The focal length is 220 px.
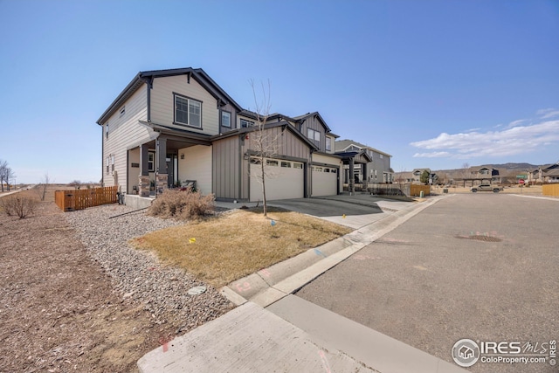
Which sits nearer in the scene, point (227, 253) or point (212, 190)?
point (227, 253)

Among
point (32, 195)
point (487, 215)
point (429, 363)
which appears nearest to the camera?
point (429, 363)

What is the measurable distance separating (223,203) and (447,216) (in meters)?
11.4

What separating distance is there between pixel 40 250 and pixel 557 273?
36.3 ft

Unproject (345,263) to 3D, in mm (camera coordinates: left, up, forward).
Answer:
(-1426, -1662, 4840)

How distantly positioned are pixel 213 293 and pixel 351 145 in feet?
116

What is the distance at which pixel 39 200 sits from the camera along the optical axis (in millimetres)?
18844

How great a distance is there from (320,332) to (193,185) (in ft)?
43.9

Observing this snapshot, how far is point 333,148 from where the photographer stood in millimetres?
28047

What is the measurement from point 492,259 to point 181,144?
577 inches

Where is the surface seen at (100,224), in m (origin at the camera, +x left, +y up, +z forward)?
(6.58, -1.38, 8.24)

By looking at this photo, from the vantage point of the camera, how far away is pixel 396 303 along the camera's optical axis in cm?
321

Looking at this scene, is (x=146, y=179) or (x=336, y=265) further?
(x=146, y=179)

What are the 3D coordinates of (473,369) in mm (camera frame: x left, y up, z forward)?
(-1813, -1711, 2088)

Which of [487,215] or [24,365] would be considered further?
[487,215]

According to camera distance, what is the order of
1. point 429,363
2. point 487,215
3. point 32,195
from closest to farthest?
1. point 429,363
2. point 487,215
3. point 32,195

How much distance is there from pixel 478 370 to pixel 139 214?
35.9 ft

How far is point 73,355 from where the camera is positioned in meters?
2.24

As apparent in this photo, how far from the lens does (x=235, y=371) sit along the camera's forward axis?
6.79 ft

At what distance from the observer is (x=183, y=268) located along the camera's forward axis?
4285mm

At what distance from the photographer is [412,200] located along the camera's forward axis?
19.7 metres

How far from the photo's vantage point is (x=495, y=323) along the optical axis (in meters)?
2.72

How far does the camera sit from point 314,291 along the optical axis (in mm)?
3641
